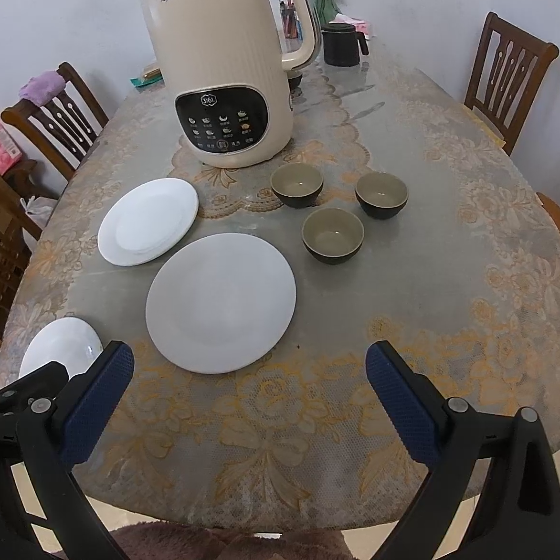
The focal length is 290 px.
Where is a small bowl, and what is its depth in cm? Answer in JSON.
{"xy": [333, 233], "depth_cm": 29.4}
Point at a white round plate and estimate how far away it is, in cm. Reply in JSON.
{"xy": [68, 341], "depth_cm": 28.5}
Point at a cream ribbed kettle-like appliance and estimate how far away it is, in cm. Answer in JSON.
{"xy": [219, 22], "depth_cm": 23.4}
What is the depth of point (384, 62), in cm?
57.5
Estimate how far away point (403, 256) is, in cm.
27.3
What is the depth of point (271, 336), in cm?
24.4
